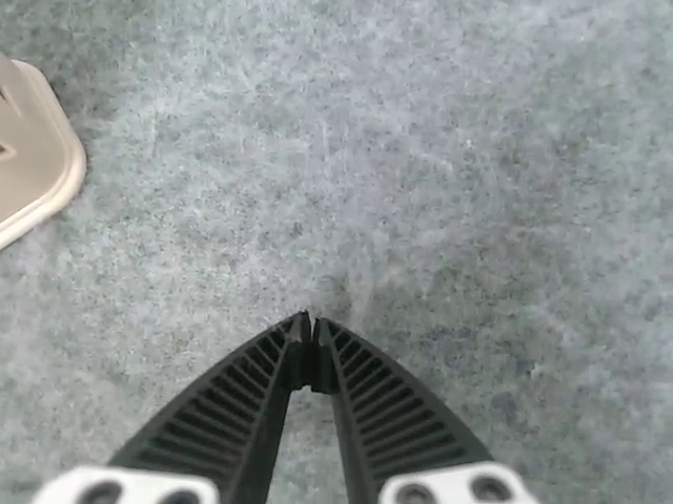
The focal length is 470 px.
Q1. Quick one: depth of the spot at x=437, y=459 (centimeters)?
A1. I'd say 7.9 centimetres.

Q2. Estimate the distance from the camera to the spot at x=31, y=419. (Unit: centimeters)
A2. I'd say 14.6 centimetres.

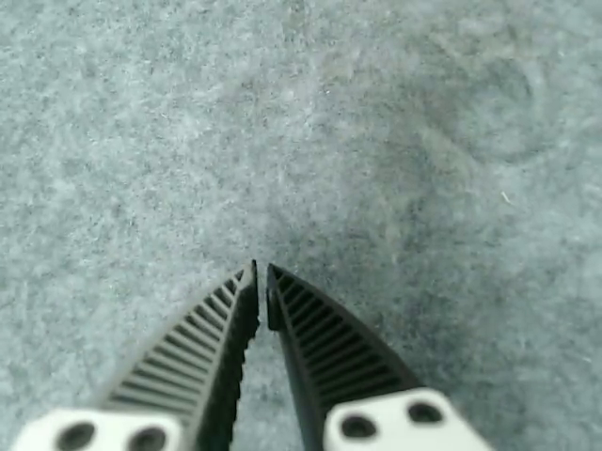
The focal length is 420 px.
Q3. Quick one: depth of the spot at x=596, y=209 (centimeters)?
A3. I'd say 14.6 centimetres.

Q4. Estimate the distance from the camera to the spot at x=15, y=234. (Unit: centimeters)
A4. I'd say 17.4 centimetres.

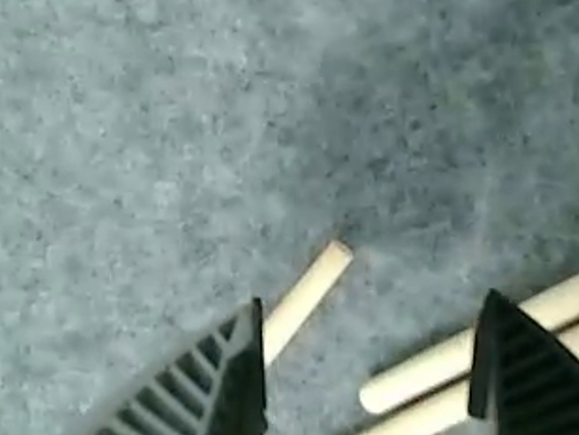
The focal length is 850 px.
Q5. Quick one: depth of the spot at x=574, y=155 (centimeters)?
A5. I'd say 13.3 centimetres.

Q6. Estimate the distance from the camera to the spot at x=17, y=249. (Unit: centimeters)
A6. I'd say 16.3 centimetres.

